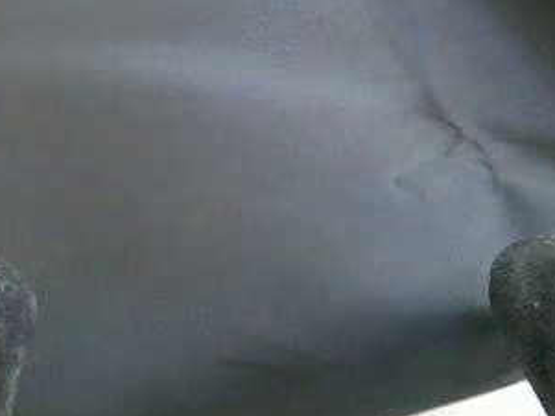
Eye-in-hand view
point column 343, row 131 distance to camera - 128mm
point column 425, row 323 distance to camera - 111mm
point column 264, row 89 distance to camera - 133mm
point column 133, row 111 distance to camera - 130mm
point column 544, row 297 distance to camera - 92mm
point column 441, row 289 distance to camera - 112mm
